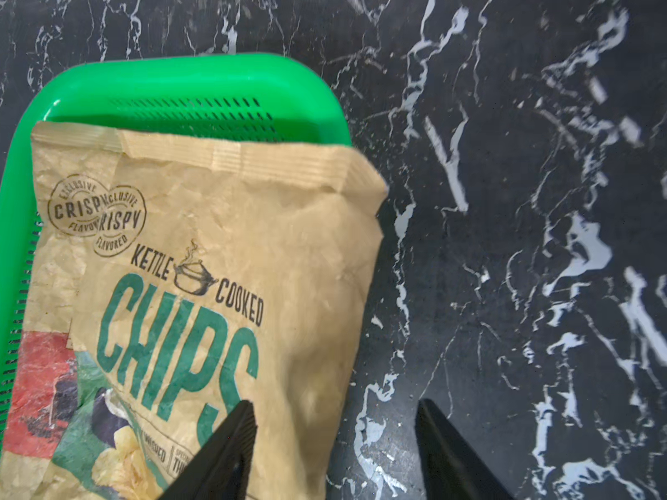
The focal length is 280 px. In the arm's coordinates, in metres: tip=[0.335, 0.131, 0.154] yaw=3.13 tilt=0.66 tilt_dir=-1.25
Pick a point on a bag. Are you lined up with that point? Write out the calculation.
Bag: at (251, 216)
Going straight down, the gripper lands at: (378, 348)
Error right in the picture ≈ -0.050 m
Error up in the picture ≈ 0.073 m
Picture right, in the arm's axes = (cos(yaw), sin(yaw)) = (cos(3.13), sin(3.13)) = (-1.000, 0.012)
Picture up, in the arm's axes = (-sin(yaw), cos(yaw)) = (-0.012, -1.000)
Move = error right × picture right + error up × picture up = -0.050 × (-1.000, 0.012) + 0.073 × (-0.012, -1.000) = (0.049, -0.074) m
Target = tip + move = (0.335, 0.131) + (0.049, -0.074) = (0.384, 0.057) m
Length of the move = √(0.049² + (-0.074)²) = 0.089 m
Lined up (within 0.02 m)? 0.089 ≥ 0.02, so no
